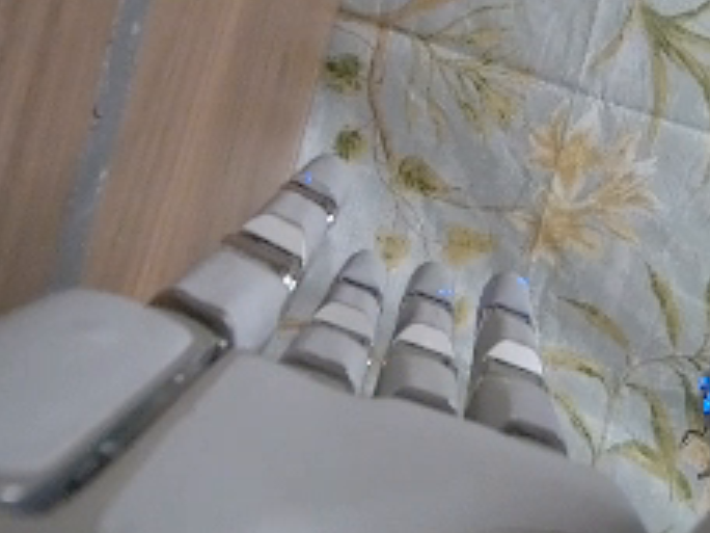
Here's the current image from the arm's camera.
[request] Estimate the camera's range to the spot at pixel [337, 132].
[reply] ~49.4 centimeters
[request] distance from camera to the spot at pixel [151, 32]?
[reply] ~24.9 centimeters
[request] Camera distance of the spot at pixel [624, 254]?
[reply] ~46.0 centimeters
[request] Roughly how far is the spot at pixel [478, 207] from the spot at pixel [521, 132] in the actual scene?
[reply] ~5.7 centimeters
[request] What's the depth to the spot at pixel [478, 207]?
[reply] ~47.8 centimeters
